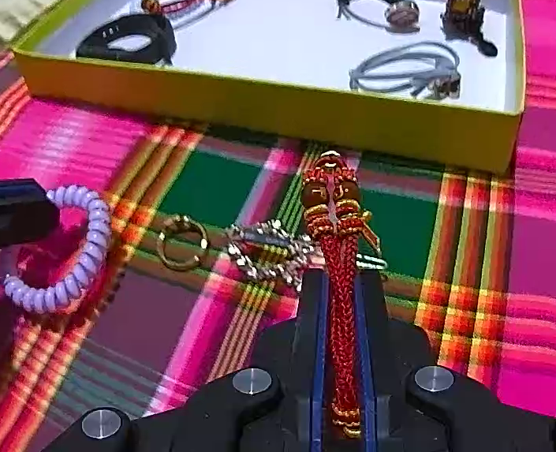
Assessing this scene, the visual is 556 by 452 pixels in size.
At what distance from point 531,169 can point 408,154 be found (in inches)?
2.16

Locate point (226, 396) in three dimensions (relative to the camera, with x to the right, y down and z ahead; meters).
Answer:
(-0.009, 0.030, 0.081)

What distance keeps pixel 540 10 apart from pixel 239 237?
0.813ft

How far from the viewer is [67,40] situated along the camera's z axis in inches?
11.34

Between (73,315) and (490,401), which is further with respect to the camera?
(73,315)

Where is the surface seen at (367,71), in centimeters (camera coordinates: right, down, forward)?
(4.5, -7.9, 23.6)

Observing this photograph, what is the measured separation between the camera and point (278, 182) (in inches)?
8.02

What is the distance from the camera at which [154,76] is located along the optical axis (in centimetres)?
21.4

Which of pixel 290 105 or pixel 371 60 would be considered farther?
pixel 371 60

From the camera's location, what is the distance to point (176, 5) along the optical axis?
28.0 cm

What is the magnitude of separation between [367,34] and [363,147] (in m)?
0.10

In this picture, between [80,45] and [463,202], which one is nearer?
[463,202]

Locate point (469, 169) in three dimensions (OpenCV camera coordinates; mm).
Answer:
(80, -23, 193)

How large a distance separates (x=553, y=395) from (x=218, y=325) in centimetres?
11.5

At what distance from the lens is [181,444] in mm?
70

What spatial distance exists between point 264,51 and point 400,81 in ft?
0.27

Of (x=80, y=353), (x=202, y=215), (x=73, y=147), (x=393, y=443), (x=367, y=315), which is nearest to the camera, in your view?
(x=393, y=443)

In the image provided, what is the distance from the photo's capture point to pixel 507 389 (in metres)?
0.14

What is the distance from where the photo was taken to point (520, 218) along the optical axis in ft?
0.57

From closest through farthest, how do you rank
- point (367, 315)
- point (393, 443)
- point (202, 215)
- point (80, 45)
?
1. point (393, 443)
2. point (367, 315)
3. point (202, 215)
4. point (80, 45)

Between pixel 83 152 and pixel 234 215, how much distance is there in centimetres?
9.4

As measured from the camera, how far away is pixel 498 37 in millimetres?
247

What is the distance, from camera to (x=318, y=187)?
133 mm
